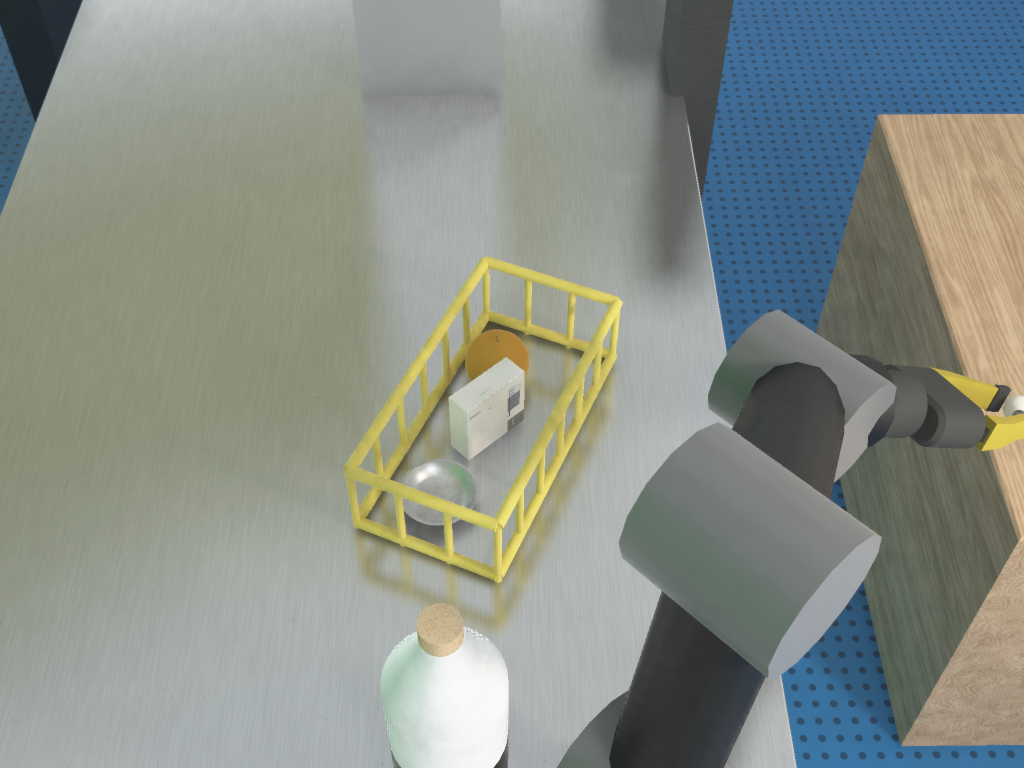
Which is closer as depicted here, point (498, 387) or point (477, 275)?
point (498, 387)

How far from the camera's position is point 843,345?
2230mm

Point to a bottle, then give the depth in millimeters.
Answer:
(446,696), 805 millimeters

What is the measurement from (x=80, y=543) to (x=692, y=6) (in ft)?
3.191

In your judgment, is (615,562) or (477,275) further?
(477,275)

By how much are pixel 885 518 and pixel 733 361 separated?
109.5 centimetres

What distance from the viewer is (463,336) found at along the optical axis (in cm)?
134.1

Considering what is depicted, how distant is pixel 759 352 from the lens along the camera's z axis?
1.004 m

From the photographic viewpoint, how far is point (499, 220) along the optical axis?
1.496 meters

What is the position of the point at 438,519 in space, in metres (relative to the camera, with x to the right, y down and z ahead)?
(-0.072, 0.133, 1.207)

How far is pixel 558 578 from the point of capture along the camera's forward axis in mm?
1169

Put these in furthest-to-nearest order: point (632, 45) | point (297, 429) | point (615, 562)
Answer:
1. point (632, 45)
2. point (297, 429)
3. point (615, 562)

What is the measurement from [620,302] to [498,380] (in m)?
0.158

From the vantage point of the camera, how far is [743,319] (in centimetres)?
252.6

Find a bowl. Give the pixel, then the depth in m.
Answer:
(441, 484), 1.235 m

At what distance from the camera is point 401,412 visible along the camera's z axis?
47.85 inches

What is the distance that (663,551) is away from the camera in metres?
0.716

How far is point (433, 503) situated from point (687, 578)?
17.14 inches

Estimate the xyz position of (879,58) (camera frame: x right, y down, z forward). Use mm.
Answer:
(931, -825, 3118)
